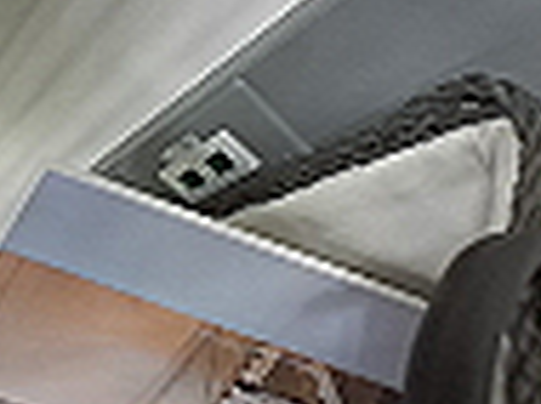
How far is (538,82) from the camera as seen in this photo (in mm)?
246

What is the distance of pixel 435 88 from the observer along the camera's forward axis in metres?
0.254

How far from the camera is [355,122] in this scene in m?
0.274

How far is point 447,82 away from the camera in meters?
0.251
